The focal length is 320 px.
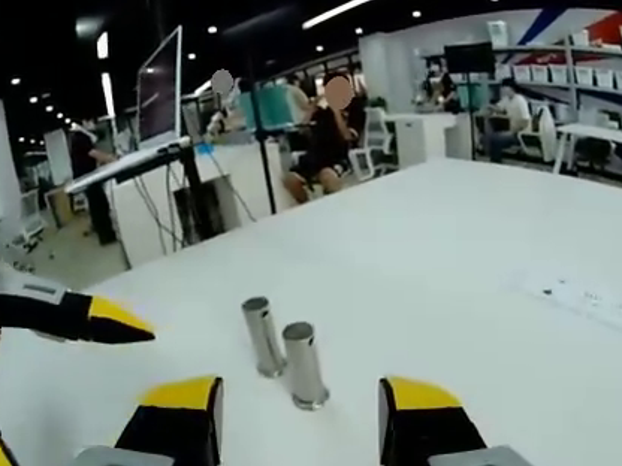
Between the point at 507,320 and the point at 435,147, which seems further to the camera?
the point at 435,147

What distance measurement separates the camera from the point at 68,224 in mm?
3563

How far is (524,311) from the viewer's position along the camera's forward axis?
0.788 ft

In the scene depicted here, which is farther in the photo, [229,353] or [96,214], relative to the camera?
[96,214]

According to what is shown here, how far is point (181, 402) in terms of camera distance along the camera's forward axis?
0.080 meters

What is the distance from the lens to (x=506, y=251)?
345mm

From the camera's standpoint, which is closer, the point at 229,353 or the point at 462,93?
the point at 229,353

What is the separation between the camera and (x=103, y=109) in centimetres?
397.9

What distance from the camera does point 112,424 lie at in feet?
0.570

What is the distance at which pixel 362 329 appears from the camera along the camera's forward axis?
0.265 meters

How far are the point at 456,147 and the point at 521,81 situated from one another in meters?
2.084

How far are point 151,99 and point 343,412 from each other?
73.8 centimetres

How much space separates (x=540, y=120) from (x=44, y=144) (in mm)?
6809

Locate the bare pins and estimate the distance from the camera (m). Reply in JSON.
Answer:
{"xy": [262, 336], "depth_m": 0.214}

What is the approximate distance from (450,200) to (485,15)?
551.4 centimetres

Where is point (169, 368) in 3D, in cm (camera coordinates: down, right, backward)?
(11.8, -12.1, -23.8)

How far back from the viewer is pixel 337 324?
276 millimetres

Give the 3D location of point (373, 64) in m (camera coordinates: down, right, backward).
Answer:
(-3.066, 1.184, -5.139)
